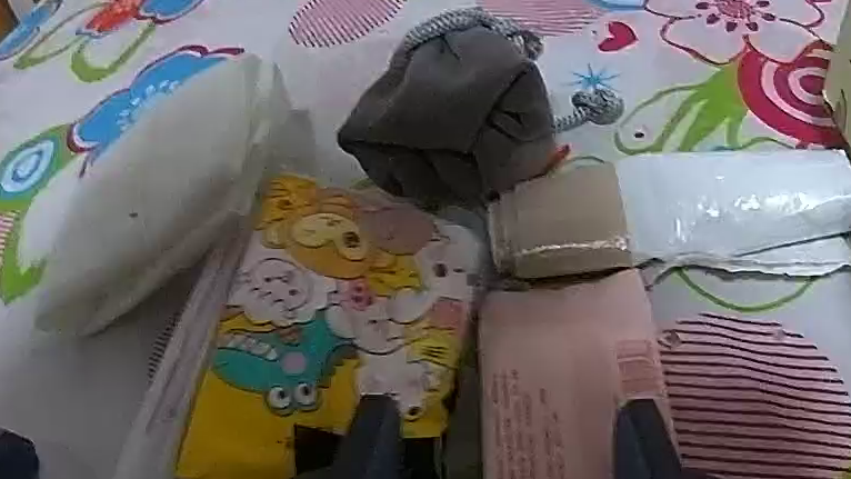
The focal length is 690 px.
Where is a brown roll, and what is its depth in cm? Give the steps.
Pixel: (568, 229)
Edges: (490, 236), (624, 209)
Apparent size = sqrt((624 - 490)^2 + (236 - 209)^2) = 137 px
True size: about 3.3 cm
Distance from the camera = focal length * true size / apparent size = 690 * 3.3 / 137 = 16.6 cm
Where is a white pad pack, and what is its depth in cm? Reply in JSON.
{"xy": [156, 208], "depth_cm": 16.2}
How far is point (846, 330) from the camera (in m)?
0.148
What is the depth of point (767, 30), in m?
0.229
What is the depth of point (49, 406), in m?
0.166
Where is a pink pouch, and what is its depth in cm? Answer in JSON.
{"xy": [568, 472], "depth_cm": 12.9}
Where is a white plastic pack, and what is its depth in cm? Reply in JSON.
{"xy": [746, 201], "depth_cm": 15.7}
